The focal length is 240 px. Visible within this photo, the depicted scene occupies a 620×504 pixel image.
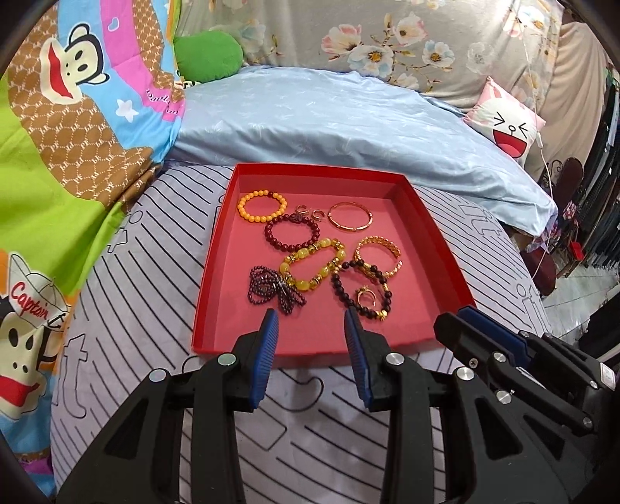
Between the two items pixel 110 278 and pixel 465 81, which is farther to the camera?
pixel 465 81

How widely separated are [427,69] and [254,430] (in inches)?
54.46

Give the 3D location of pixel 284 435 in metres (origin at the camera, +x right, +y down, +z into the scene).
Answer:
(-0.020, 0.143, 0.144)

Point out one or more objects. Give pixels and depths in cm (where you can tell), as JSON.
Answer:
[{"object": "striped bedsheet", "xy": [127, 279], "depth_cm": 20.9}, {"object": "red tray", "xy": [216, 252], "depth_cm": 21.0}, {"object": "cartoon quilt", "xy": [50, 128]}, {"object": "purple beaded strand", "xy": [272, 289]}]

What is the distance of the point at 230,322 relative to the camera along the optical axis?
0.658 feet

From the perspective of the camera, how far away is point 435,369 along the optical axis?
188 millimetres

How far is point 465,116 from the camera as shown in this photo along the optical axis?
0.847 meters

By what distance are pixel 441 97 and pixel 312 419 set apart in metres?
1.373

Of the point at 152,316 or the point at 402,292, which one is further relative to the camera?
the point at 402,292

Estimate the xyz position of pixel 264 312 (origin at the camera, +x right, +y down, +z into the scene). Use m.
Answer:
(-0.042, 0.056, 0.212)

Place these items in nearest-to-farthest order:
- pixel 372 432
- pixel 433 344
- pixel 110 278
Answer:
pixel 372 432, pixel 433 344, pixel 110 278

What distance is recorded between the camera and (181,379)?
6.9 cm

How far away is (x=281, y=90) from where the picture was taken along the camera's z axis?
0.619 metres

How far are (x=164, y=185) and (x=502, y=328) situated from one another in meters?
0.432

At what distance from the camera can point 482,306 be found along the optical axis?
0.781 feet

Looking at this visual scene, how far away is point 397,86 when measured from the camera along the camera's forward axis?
945 millimetres

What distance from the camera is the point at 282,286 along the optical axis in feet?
0.719

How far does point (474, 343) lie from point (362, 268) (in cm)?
16.5
